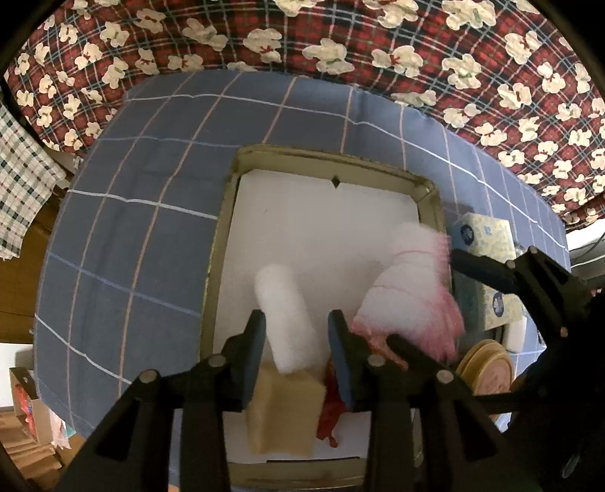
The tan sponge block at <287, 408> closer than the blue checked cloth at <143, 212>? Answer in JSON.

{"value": true}

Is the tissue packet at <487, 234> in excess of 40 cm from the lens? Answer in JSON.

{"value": false}

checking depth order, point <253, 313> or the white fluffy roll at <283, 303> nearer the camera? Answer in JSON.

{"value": "point <253, 313>"}

